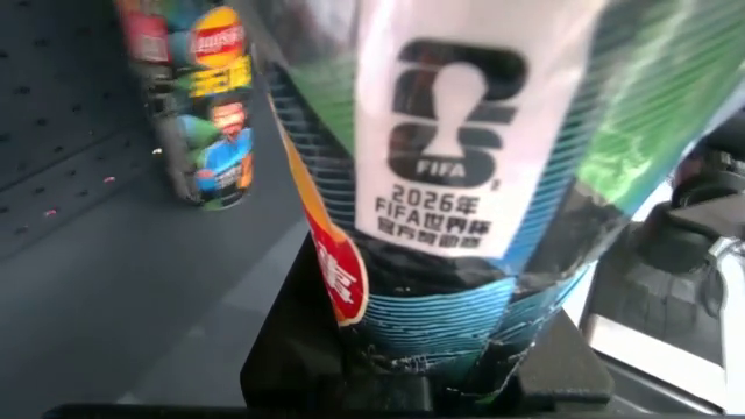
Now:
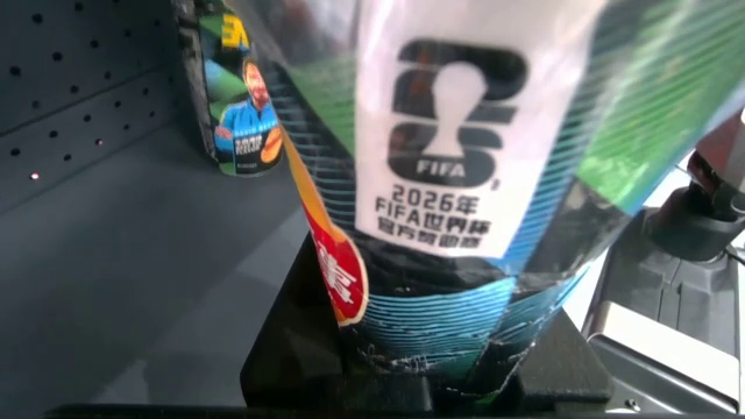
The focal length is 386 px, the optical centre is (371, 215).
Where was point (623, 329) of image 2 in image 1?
[610, 341]
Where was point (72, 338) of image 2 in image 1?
[56, 384]
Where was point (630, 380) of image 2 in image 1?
[617, 390]
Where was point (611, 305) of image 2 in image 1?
[599, 318]
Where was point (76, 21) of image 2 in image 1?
[58, 88]
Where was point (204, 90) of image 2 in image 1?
[181, 141]
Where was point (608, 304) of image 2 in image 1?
[595, 317]
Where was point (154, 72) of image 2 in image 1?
[135, 126]
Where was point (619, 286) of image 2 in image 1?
[606, 300]
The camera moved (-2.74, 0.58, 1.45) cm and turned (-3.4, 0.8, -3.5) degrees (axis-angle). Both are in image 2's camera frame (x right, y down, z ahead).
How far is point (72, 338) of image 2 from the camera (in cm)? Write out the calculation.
Same point in image 1: (56, 384)
Lens distortion: small
With the camera's turn undone = (56, 384) rotated by (3.4, -0.8, 3.5) degrees = (45, 340)
Parallax in x = 45 − 72 = -27 px
Pixels from centre = 45 − 371 = -326 px
Depth = (focal length × move right − pixels from centre × move ahead) ÷ parallax = (386 × (-2.74) − (-326) × 1.45) ÷ (-27) = (-1057.64 − (-472.7)) ÷ (-27) = -584.94 ÷ (-27) = 21.7 cm
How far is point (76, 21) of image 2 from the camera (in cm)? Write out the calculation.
Same point in image 1: (58, 88)
Lens distortion: small
With the camera's turn undone = (58, 88) rotated by (3.4, -0.8, 3.5) degrees = (51, 41)
Parallax in x = 51 − 76 = -25 px
Pixels from centre = 51 − 371 = -320 px
Depth = (focal length × move right − pixels from centre × move ahead) ÷ parallax = (386 × (-2.74) − (-320) × 1.45) ÷ (-25) = (-1057.64 − (-464)) ÷ (-25) = -593.64 ÷ (-25) = 23.7 cm
